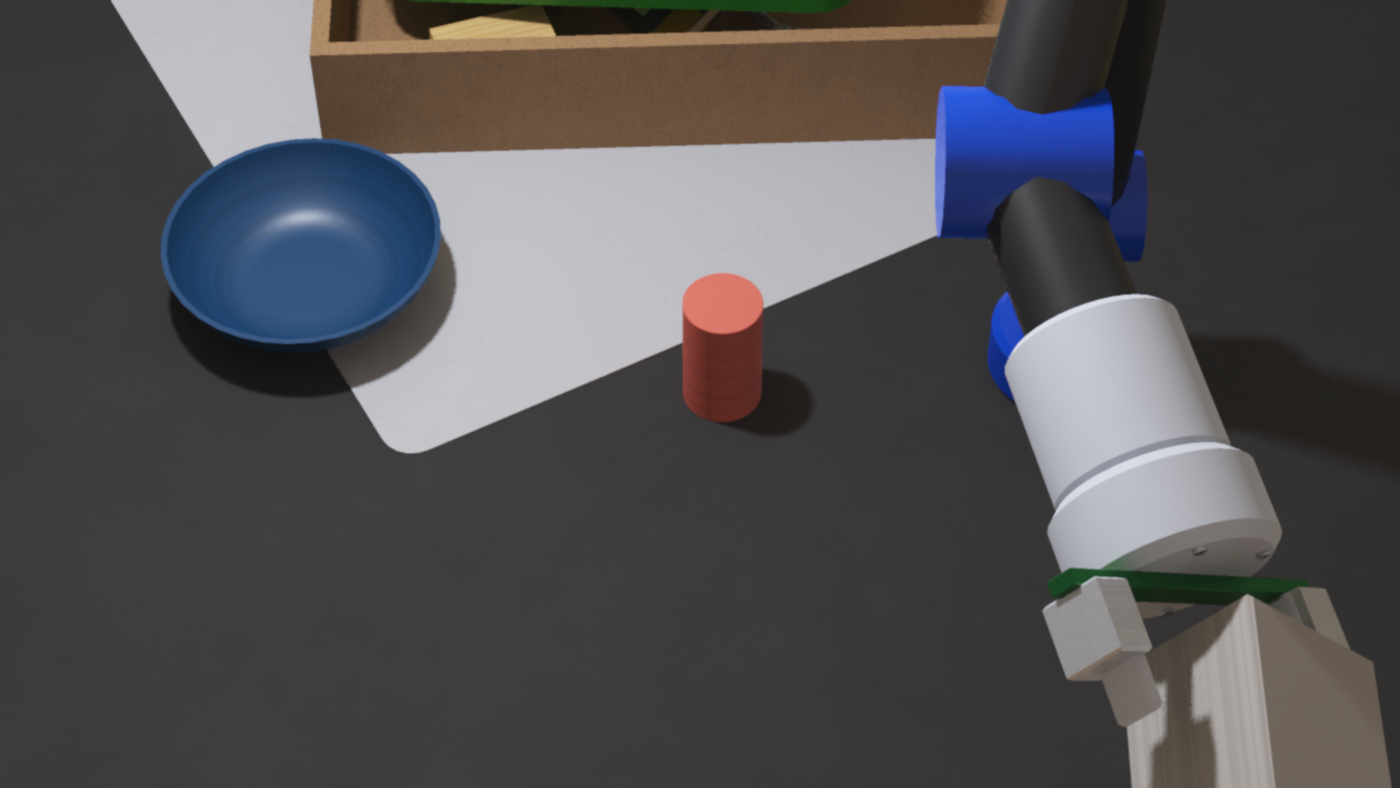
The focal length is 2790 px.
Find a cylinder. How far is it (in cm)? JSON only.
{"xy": [722, 347], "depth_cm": 136.0}
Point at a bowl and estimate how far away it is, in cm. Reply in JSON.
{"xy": [301, 244], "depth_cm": 147.5}
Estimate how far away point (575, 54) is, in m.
1.471
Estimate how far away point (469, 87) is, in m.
1.487
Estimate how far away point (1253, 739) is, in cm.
85.5
